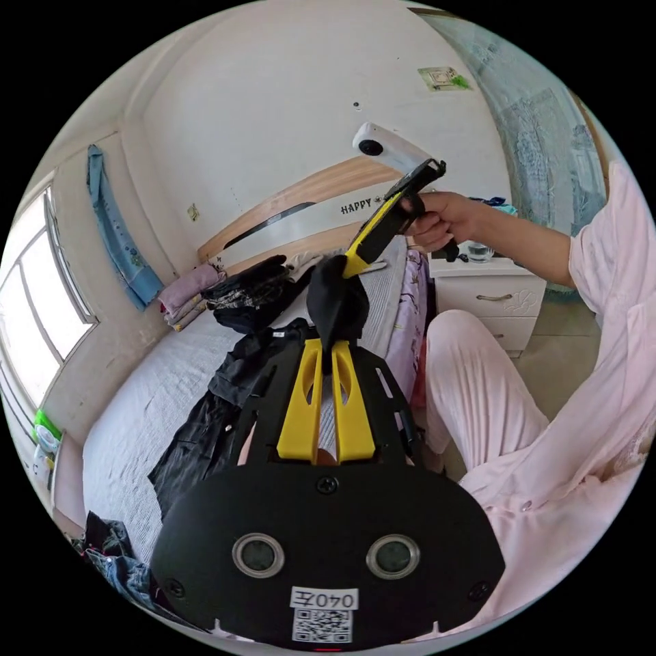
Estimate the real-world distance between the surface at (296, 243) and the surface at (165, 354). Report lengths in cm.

Approximately 141.3 cm

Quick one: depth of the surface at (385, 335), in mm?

Approximately 566 mm

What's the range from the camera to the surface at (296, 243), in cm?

Approximately 131.7 cm

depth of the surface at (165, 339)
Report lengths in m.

Approximately 1.574 m

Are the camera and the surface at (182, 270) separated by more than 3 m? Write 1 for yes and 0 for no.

0

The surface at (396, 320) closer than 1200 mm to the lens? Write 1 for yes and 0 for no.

1

